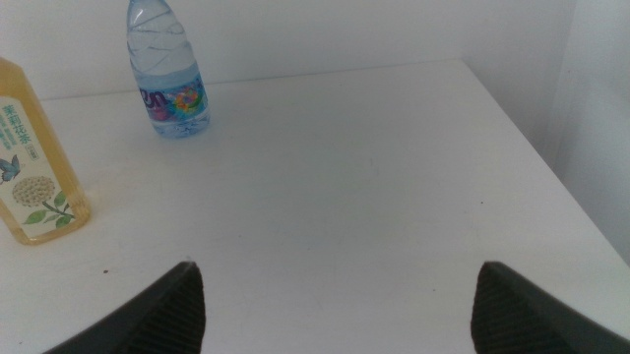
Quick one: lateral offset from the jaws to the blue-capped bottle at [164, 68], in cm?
Just about 16 centimeters to the left.
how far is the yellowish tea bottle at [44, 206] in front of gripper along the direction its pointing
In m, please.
0.22 meters.
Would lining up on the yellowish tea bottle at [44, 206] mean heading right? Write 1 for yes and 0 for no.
0
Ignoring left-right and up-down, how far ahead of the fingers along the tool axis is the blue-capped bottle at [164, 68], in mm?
Around 361 millimeters to go.
